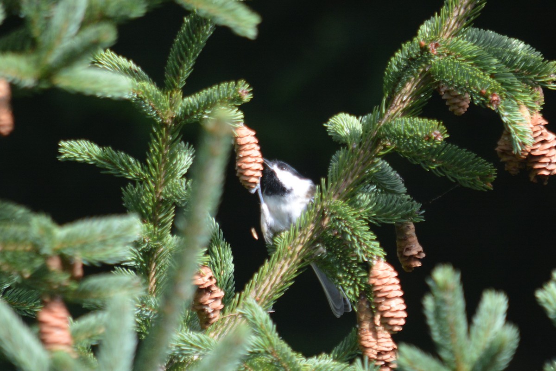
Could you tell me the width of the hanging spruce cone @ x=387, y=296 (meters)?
about 0.022 m
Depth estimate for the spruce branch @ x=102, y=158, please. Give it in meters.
about 0.612 m
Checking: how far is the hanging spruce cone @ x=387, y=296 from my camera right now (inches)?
about 23.7 in
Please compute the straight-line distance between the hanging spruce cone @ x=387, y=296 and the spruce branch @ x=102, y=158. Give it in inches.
about 8.6 in
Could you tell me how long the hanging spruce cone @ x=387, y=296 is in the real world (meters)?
about 0.051 m
